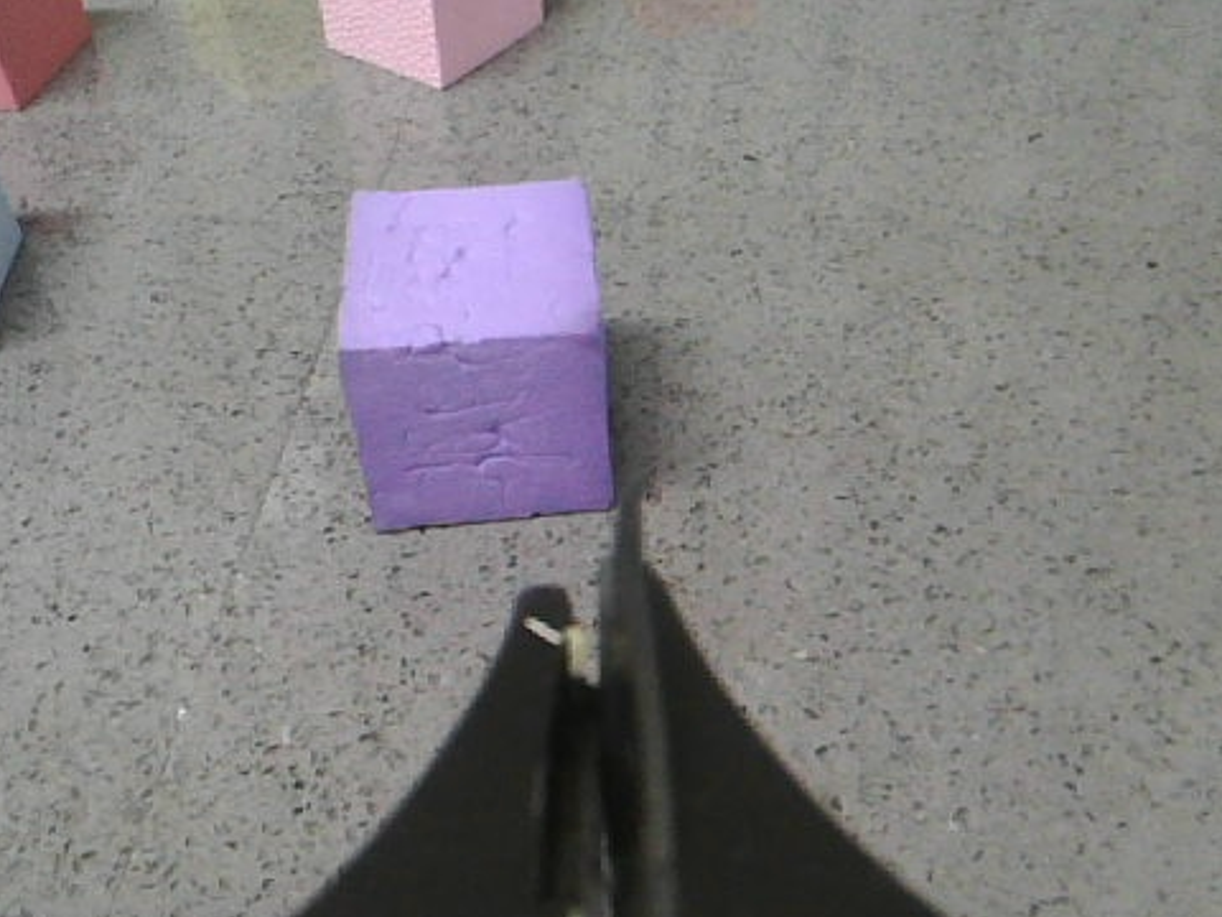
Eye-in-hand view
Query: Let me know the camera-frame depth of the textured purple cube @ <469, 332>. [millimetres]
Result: The depth is 270 millimetres.
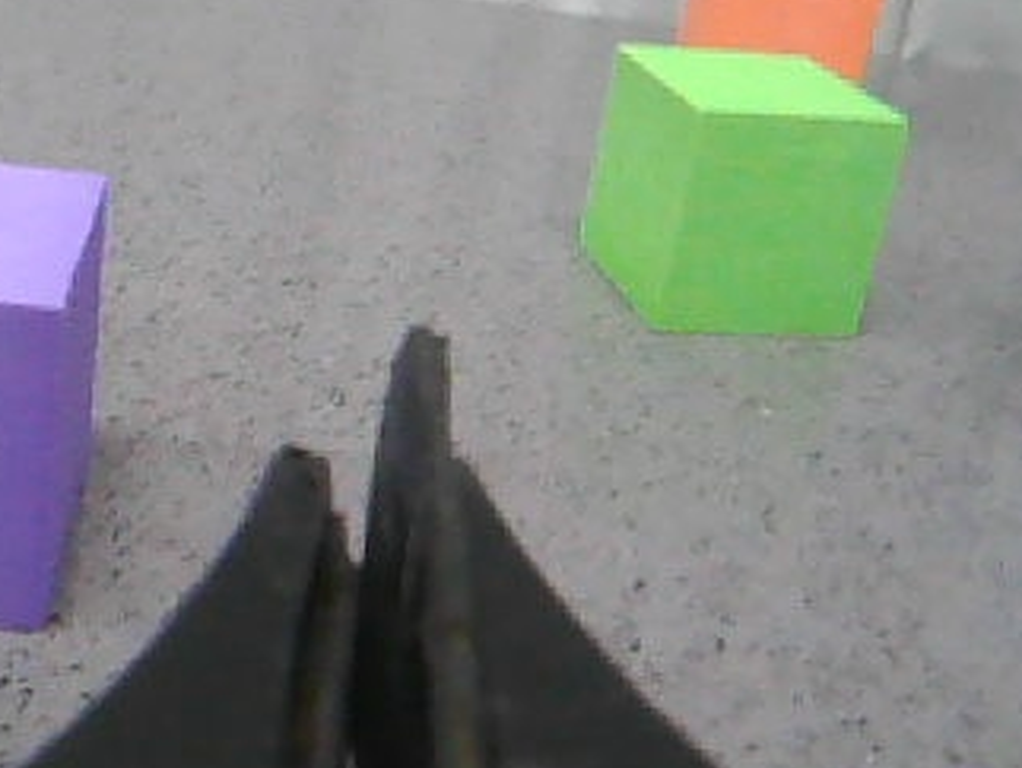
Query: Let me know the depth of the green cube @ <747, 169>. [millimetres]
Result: The depth is 400 millimetres.
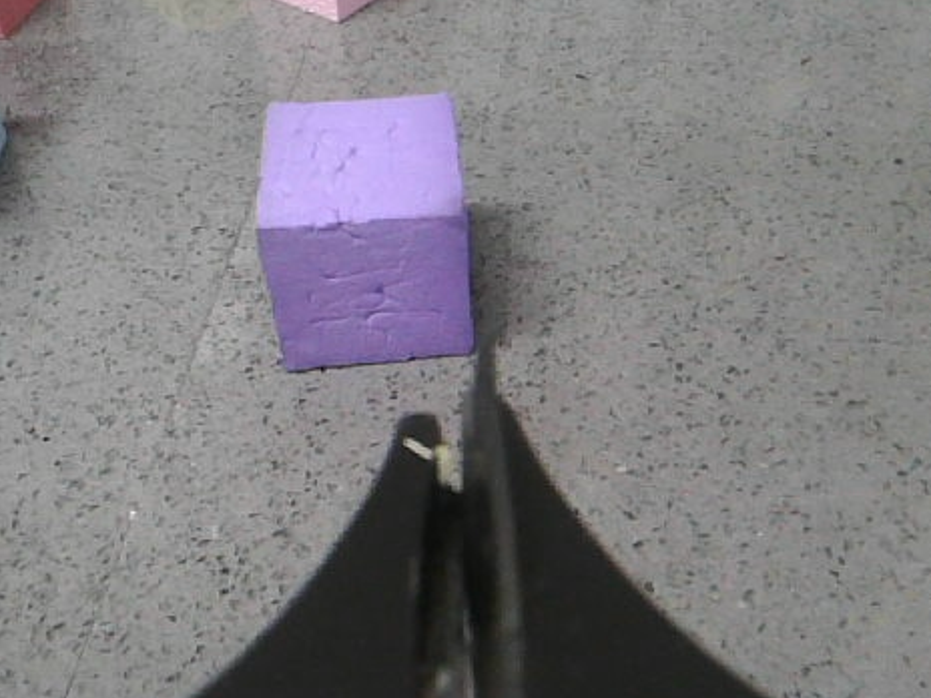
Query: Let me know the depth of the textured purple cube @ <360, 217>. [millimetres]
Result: The depth is 269 millimetres.
